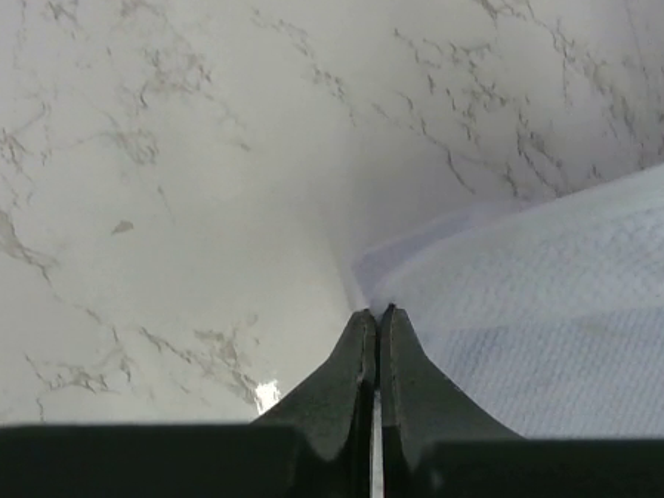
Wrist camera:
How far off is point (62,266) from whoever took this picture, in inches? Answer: Approx. 12.3 inches.
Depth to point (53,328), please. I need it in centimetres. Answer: Approx. 31.0 centimetres.
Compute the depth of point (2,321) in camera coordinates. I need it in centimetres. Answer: Approx. 31.1 centimetres.
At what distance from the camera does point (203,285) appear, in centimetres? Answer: Approx. 30.7 centimetres.
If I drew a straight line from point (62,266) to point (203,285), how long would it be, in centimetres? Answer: Approx. 7.3 centimetres.
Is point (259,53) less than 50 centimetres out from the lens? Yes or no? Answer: Yes.
